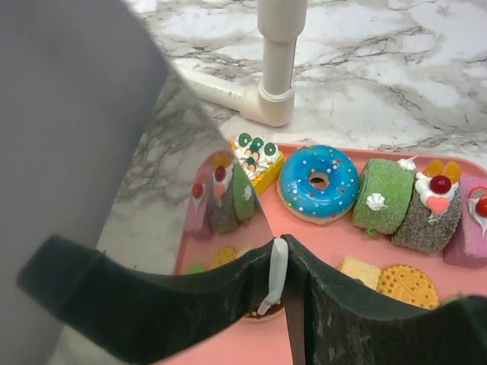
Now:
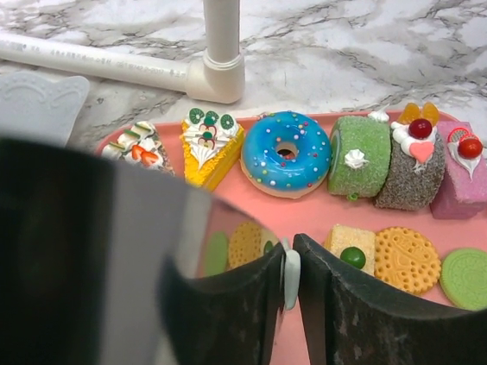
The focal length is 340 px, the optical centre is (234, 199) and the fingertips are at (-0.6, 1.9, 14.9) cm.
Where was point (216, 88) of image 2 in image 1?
[266, 113]
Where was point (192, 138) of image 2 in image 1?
[238, 160]
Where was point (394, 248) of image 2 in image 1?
[398, 284]
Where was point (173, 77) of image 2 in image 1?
[230, 97]
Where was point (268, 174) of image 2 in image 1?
[297, 201]
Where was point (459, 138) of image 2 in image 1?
[480, 196]
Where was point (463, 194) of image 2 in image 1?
[471, 248]
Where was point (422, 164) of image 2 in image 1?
[436, 216]
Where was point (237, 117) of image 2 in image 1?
[280, 143]
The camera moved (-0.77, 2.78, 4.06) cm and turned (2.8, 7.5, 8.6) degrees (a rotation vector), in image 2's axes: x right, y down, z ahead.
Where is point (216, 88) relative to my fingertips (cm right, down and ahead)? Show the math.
In image 1: (266, 113)
Lens distortion: small
With the camera's turn undone = (266, 113) rotated by (-2.8, -7.5, -8.6) degrees = (210, 130)
Disparity in y = 130 − 88 = 42 px
Pixels from centre = 130 − 199 = -69 px
Depth = (focal length × move down − pixels from centre × move ahead) ÷ disparity = (340 × 2.78 − (-69) × 4.06) ÷ 42 = (945.2 − (-280.14)) ÷ 42 = 1225.34 ÷ 42 = 29.2 cm
Right of the camera = (x − centre x) × depth ÷ focal length = (216 − 234) × 29.2 ÷ 340 = -1.5 cm
Down from the camera = (y − centre y) × depth ÷ focal length = (88 − 199) × 29.2 ÷ 340 = -9.5 cm
From the fingertips = (right, down, depth) − fingertips = (-1.5, -9.5, 29.2) − (-0.6, 1.9, 14.9) = (-0.9, -11.4, 14.3) cm
If I closed now, would that point be between the fingertips? no
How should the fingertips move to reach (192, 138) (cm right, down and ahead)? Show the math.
In image 1: (238, 160)
Lens distortion: small
With the camera's turn undone = (238, 160) rotated by (-2.8, -7.5, -8.6) degrees = (189, 180)
Disparity in y = 180 − 138 = 42 px
Pixels from centre = 180 − 199 = -19 px
Depth = (focal length × move down − pixels from centre × move ahead) ÷ disparity = (340 × 2.78 − (-19) × 4.06) ÷ 42 = (945.2 − (-77.14)) ÷ 42 = 1022.34 ÷ 42 = 24.3 cm
Right of the camera = (x − centre x) × depth ÷ focal length = (192 − 234) × 24.3 ÷ 340 = -3.0 cm
Down from the camera = (y − centre y) × depth ÷ focal length = (138 − 199) × 24.3 ÷ 340 = -4.4 cm
From the fingertips = (right, down, depth) − fingertips = (-3.0, -4.4, 24.3) − (-0.6, 1.9, 14.9) = (-2.4, -6.3, 9.4) cm
If I closed now, would that point be between the fingertips? no
